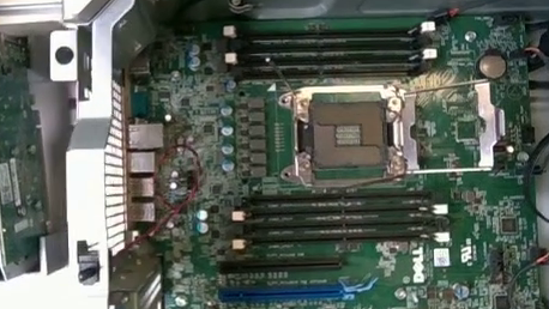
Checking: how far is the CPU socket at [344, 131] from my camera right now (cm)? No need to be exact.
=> Approx. 36 cm
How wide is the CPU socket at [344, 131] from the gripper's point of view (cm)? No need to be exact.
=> Approx. 9 cm
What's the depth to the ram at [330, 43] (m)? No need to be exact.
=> Approx. 0.36 m
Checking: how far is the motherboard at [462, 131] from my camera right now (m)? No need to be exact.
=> Approx. 0.36 m
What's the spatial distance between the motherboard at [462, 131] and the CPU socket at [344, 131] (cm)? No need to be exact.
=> Approx. 9 cm
